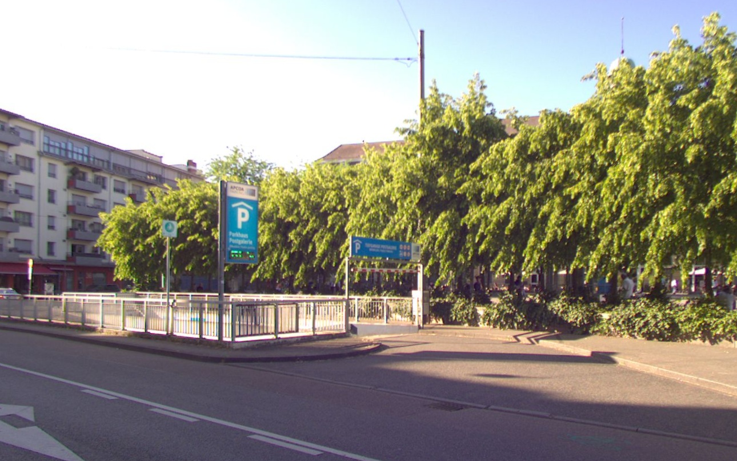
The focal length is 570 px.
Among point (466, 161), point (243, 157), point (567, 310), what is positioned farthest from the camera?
point (243, 157)

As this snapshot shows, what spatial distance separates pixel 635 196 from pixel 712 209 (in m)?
2.64

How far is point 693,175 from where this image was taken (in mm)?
12952

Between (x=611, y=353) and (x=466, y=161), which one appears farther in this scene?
(x=466, y=161)

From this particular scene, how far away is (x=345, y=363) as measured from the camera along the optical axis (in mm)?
11739

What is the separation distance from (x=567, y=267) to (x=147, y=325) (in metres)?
12.0

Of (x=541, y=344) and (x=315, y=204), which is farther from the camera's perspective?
(x=315, y=204)

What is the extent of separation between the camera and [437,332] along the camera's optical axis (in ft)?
61.2

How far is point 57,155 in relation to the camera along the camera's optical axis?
63.6 metres

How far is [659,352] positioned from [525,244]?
5.87 meters

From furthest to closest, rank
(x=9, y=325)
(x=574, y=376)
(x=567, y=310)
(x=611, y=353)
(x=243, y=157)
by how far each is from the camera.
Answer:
(x=243, y=157)
(x=9, y=325)
(x=567, y=310)
(x=611, y=353)
(x=574, y=376)

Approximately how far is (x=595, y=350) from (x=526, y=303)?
5.29 m

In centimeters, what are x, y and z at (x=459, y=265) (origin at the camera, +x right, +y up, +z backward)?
(307, -115, -1921)

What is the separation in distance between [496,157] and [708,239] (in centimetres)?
686

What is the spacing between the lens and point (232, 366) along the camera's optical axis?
37.8ft

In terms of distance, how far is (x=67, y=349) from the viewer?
46.8 ft

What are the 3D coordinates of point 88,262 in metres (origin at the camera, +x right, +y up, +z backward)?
(-32.11, -3.62, -65.36)

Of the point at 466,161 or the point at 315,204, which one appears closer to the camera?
the point at 466,161

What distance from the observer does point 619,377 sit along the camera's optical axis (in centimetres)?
962

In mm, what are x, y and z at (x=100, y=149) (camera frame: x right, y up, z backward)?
(-32332, 9458, -69719)

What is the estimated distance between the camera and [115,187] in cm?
7274

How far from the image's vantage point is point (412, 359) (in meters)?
12.2

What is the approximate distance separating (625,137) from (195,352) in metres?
11.2
